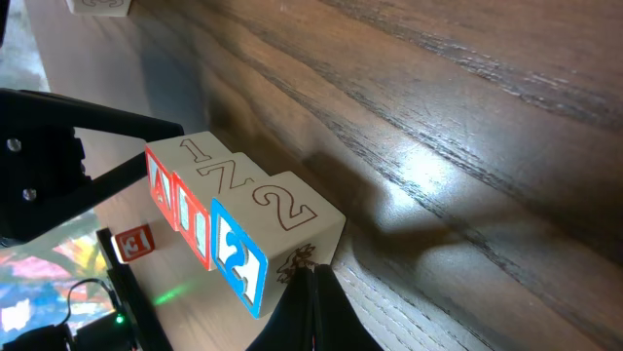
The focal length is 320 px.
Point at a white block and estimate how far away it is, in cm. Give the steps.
Pixel: (182, 151)
Endpoints: (154, 198), (200, 133)
Size in the image = sqrt((200 - 154)^2 + (198 - 133)^2) = 80 px
Real size ≈ 3.6 cm
Depth = focal length * real size / size in the image = 320 * 3.6 / 80 = 14.4 cm
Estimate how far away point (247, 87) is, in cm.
11.8
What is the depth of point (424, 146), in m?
0.072
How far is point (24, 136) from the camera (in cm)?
13.4
